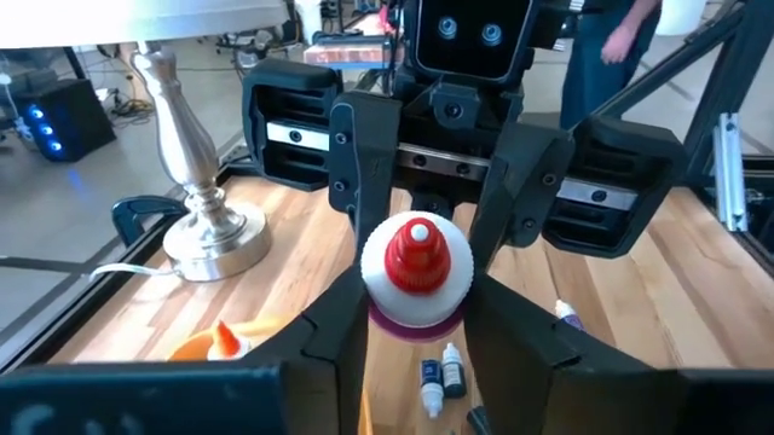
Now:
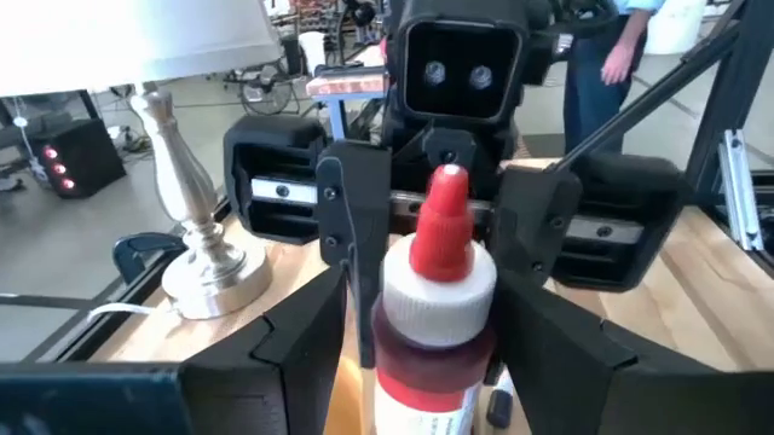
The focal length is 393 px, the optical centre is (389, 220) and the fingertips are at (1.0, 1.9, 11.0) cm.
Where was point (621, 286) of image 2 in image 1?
[611, 253]
